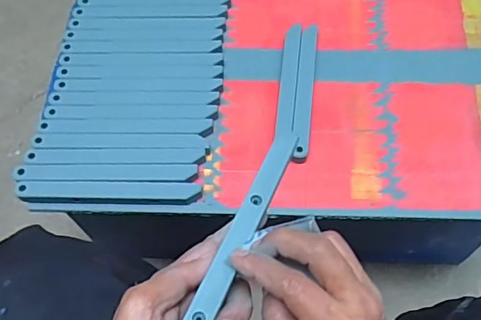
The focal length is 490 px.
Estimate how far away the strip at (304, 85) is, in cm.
59.6
